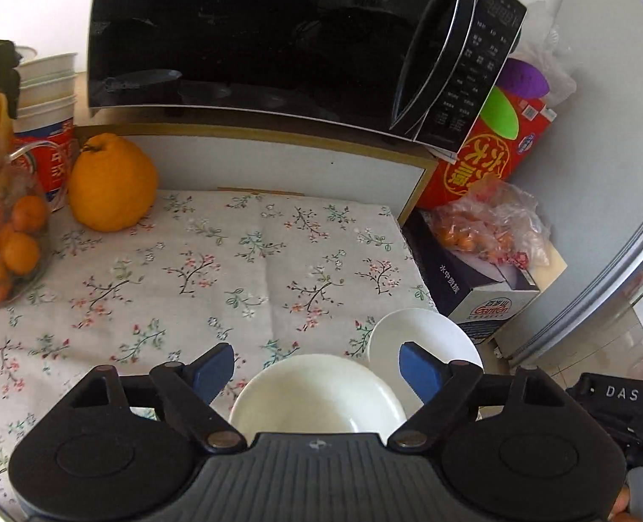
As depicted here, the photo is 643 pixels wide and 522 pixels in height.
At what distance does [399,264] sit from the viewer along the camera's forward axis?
0.361 m

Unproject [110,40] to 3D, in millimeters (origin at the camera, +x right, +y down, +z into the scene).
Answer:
(-186, -200, 180)

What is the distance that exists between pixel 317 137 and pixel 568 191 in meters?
0.565

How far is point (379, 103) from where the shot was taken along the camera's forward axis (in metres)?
0.309

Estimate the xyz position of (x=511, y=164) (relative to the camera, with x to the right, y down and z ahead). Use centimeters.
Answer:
(41.0, -21.1, 57.0)

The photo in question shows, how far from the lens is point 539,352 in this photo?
1.919ft

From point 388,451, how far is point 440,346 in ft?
0.763

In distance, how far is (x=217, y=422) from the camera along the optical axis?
64 millimetres

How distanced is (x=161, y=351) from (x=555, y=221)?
2.459 feet

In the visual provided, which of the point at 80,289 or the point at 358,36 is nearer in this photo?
the point at 80,289

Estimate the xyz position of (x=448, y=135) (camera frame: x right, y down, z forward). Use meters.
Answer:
(0.156, -0.156, 0.345)

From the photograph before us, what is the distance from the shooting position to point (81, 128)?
0.265 meters

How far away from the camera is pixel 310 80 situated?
27.7 centimetres

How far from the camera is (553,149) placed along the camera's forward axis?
1.762 feet

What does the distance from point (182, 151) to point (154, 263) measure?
14.8 cm

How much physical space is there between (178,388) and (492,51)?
0.408 m

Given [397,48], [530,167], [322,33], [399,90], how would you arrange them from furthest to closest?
[530,167]
[399,90]
[397,48]
[322,33]

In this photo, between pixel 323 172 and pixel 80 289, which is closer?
pixel 80 289

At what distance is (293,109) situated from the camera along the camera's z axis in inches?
11.51

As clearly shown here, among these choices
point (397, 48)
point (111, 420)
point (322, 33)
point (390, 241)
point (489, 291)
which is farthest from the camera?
point (489, 291)

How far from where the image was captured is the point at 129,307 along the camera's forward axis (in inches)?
9.01

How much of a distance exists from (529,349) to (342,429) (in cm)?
64.0

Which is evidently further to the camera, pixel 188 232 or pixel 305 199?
pixel 305 199
